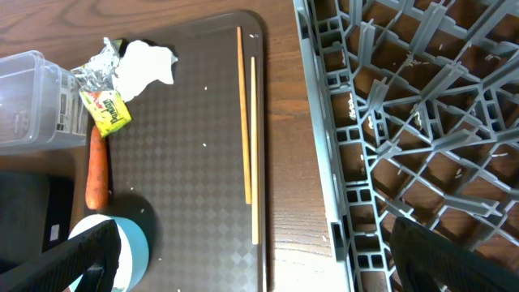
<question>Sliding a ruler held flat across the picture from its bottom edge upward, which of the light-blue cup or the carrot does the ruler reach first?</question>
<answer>the light-blue cup</answer>
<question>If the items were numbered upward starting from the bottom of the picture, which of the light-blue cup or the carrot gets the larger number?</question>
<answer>the carrot</answer>
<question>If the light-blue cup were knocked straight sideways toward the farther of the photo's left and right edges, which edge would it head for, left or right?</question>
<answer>right</answer>
